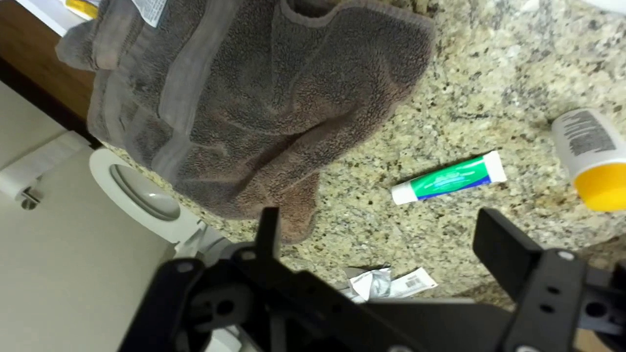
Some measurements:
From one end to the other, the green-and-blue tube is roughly 5 in.
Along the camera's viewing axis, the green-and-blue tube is 16 in out.
